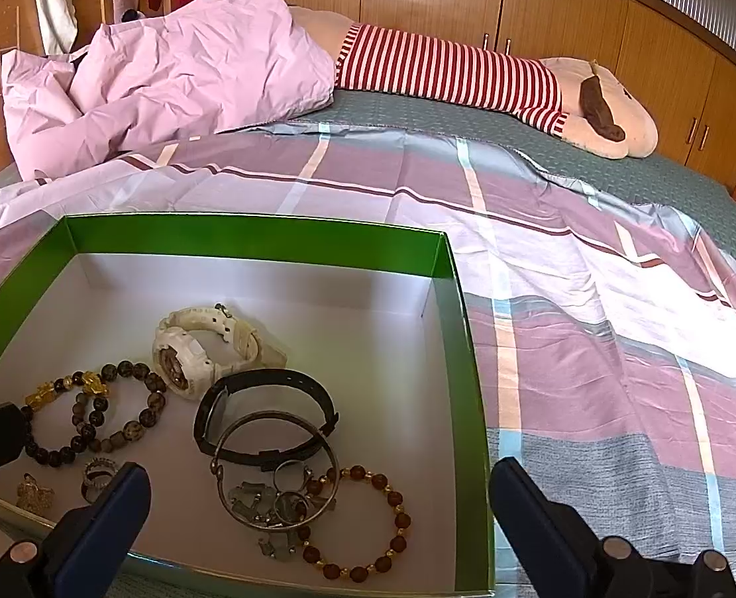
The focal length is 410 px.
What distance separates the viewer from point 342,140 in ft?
1.837

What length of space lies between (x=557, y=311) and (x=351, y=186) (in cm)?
26.0

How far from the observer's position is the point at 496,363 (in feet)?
0.875

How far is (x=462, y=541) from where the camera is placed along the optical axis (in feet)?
0.446

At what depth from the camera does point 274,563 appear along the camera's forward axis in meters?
0.154

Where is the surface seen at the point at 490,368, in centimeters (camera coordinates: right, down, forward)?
(8.3, 4.5, 26.3)

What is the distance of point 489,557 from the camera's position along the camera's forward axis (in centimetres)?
10.8

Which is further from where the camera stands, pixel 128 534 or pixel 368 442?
pixel 368 442

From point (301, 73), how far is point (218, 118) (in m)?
0.156

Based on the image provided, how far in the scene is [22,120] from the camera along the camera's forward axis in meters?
0.375

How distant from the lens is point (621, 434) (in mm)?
213

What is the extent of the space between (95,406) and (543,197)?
1.740 feet

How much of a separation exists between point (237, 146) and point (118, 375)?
1.276 ft

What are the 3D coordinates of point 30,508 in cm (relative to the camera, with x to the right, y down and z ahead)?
(-17.2, 10.4, 13.5)

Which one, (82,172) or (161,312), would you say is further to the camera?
(82,172)

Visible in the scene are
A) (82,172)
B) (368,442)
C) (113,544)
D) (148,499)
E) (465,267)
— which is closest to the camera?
(113,544)

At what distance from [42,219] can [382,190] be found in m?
0.380

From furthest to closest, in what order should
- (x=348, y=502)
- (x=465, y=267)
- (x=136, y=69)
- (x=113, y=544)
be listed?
1. (x=136, y=69)
2. (x=465, y=267)
3. (x=348, y=502)
4. (x=113, y=544)

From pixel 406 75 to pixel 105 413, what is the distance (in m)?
0.880

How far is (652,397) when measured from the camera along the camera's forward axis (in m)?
0.257

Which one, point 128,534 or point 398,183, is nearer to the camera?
point 128,534

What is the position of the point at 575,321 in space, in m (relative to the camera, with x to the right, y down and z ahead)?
(0.166, 0.014, 0.296)

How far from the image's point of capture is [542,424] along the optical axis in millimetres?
232
